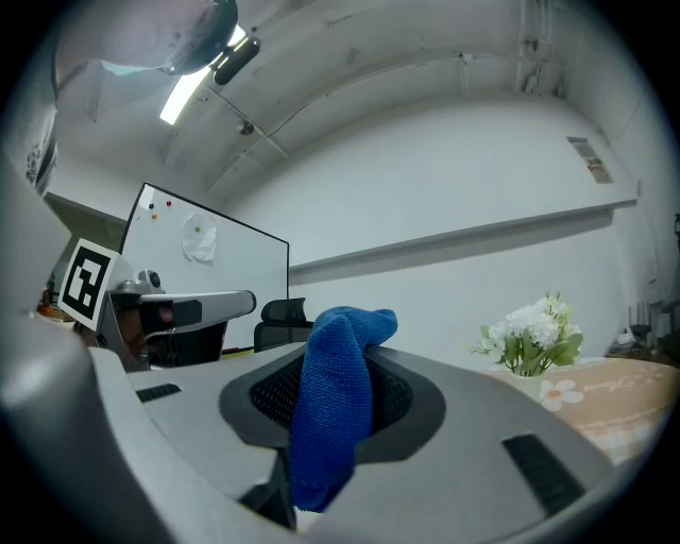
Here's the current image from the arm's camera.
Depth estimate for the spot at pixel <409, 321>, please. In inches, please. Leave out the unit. 40.4
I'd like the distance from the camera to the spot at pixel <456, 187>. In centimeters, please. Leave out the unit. 90.3
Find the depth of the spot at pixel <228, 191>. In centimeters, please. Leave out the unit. 245.6
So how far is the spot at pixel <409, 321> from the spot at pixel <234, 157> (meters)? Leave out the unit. 3.085
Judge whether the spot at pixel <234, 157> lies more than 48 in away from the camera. yep
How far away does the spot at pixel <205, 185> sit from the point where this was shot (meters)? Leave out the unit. 2.332
